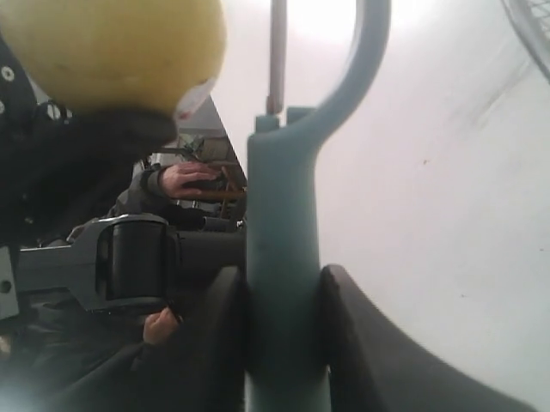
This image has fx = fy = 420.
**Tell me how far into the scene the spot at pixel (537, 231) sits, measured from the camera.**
About 0.201 metres.

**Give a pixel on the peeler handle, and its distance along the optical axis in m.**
(282, 257), 0.101 metres

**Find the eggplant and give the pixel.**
Can't see any eggplant.

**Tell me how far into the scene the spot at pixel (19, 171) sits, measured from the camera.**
About 0.146 metres.

